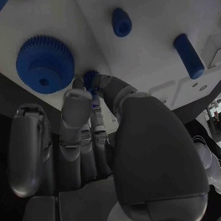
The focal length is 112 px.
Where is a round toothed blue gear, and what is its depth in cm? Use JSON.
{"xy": [44, 63], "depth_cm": 8.4}
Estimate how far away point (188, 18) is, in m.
0.08
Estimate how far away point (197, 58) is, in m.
0.08
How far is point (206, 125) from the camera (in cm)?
139.9
